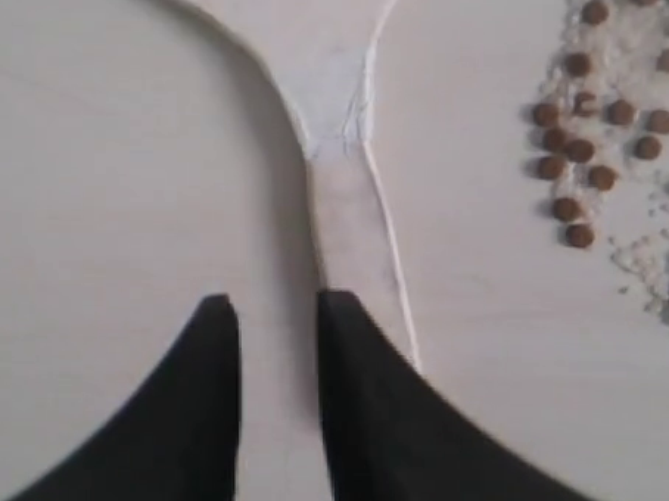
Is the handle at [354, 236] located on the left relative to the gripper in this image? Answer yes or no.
No.
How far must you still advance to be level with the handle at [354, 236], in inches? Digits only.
4.0
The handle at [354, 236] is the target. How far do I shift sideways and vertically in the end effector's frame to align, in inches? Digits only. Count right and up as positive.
1.0, -1.3
